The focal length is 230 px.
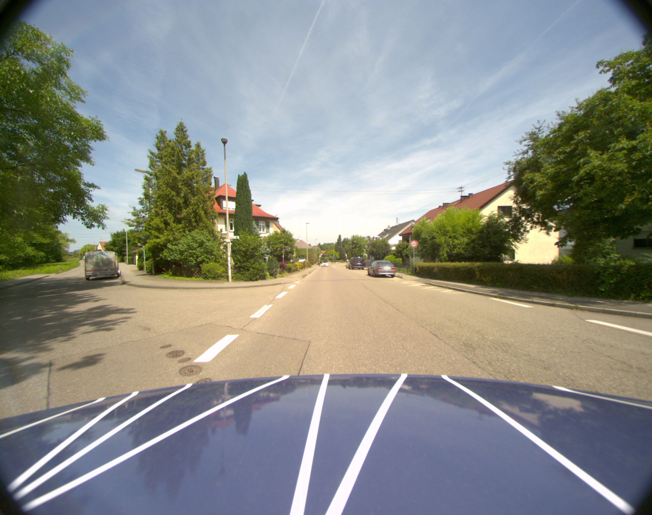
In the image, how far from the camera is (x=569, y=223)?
7.82 m

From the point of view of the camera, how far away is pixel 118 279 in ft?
59.7

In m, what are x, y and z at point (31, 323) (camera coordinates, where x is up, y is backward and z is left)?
(-1.77, -6.45, 8.33)

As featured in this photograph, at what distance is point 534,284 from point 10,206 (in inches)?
818

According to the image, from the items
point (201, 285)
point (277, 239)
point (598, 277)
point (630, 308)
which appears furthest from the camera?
point (277, 239)

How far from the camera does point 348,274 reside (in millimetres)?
23527

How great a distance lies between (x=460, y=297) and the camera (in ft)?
31.0

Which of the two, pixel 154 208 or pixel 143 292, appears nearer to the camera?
pixel 143 292

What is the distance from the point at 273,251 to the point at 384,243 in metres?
26.9

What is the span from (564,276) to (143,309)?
1507 cm

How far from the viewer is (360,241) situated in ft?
218

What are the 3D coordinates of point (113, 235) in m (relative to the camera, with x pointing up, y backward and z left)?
(5.76, -53.59, 49.97)

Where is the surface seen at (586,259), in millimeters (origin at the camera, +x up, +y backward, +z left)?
(55, -17150, -19424)

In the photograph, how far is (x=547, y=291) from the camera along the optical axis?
881 cm

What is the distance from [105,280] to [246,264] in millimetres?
12518

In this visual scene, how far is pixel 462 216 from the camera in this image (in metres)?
24.4

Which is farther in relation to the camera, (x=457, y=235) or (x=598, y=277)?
(x=457, y=235)

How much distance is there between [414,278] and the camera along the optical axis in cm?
1842

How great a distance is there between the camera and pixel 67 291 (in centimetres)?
1202

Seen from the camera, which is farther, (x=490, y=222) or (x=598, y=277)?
(x=490, y=222)

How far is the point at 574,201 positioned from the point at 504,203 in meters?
23.2

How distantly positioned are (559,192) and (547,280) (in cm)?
360

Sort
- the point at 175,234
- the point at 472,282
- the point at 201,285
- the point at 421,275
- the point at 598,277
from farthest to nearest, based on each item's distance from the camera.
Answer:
the point at 421,275 → the point at 175,234 → the point at 201,285 → the point at 472,282 → the point at 598,277
